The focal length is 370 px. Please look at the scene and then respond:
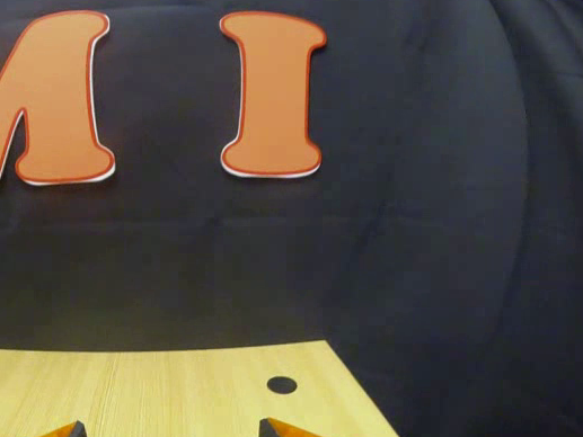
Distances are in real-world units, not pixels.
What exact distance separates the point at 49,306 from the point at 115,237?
0.639 ft

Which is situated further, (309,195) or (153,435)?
(309,195)

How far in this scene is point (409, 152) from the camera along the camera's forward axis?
618 mm

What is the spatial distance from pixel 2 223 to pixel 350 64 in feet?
2.006

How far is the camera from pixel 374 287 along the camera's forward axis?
0.690 m

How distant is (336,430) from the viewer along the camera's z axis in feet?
1.483

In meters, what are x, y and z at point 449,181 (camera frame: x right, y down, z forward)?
(0.291, -0.082, 0.606)

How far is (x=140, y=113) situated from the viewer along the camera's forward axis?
0.442m

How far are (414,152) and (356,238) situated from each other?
206mm

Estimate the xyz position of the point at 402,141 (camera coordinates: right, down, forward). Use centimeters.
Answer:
(20.3, -15.4, 60.6)

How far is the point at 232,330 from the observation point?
0.620m

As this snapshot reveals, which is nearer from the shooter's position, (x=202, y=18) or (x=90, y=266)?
(x=202, y=18)

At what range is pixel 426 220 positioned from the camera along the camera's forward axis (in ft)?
2.080

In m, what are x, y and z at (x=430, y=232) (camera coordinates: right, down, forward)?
(0.259, 0.019, 0.631)

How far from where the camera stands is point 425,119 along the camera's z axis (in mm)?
608

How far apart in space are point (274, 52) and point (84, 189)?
1.183 feet

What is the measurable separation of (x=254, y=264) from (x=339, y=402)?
298 millimetres

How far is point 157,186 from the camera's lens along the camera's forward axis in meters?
0.484

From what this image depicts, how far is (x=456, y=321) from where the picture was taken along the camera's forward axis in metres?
0.615

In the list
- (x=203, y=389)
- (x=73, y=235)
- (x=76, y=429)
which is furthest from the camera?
(x=203, y=389)

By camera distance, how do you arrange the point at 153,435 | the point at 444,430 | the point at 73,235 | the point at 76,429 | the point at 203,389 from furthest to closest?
the point at 444,430 > the point at 203,389 > the point at 73,235 > the point at 153,435 > the point at 76,429

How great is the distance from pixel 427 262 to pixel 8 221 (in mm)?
710
